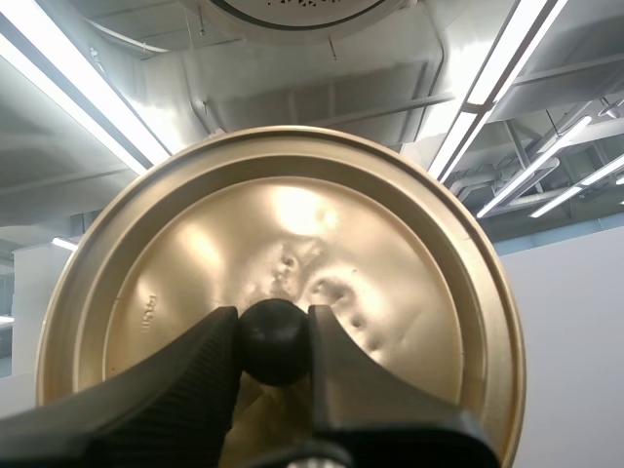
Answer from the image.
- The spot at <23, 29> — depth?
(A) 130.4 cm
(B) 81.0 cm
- A
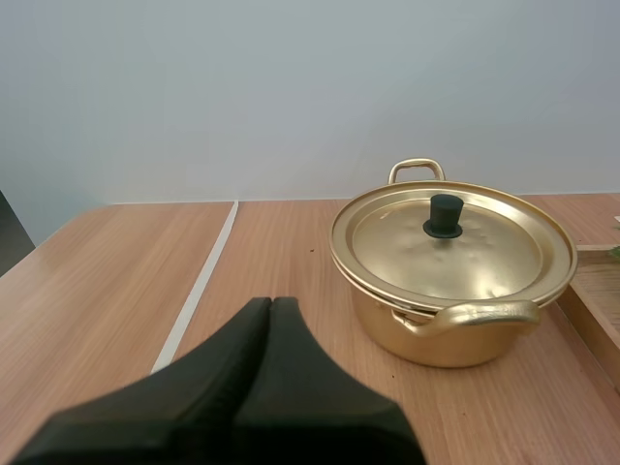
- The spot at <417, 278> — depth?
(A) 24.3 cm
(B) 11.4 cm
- A
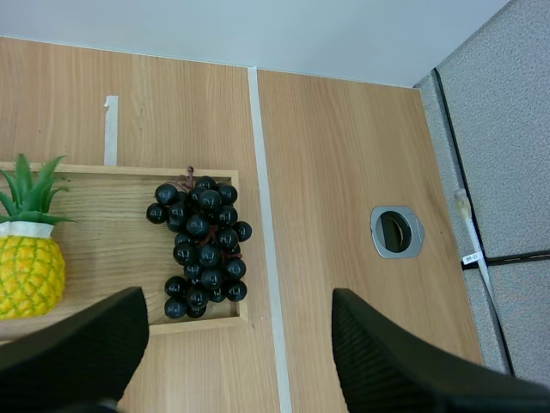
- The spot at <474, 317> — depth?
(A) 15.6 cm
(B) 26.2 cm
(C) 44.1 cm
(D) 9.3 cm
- C
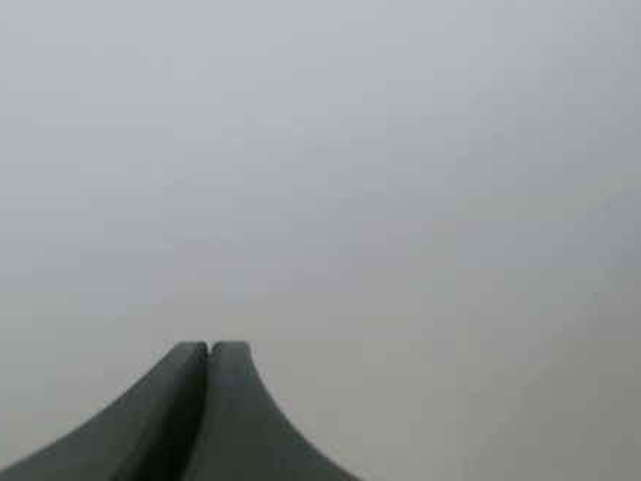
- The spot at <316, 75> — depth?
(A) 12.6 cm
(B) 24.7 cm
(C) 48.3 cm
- C
